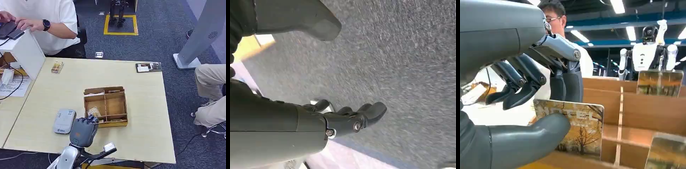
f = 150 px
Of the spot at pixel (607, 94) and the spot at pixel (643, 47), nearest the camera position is the spot at pixel (607, 94).
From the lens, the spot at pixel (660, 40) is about 1.4 meters away.
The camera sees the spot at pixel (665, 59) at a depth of 1.5 meters.
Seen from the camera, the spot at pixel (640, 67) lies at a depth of 1.5 meters.
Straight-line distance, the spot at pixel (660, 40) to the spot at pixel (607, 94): 1.5 meters.
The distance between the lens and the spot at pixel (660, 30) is 1.4 meters.
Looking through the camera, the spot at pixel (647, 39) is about 1.5 meters away.
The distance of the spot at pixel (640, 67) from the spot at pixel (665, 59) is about 0.2 meters.
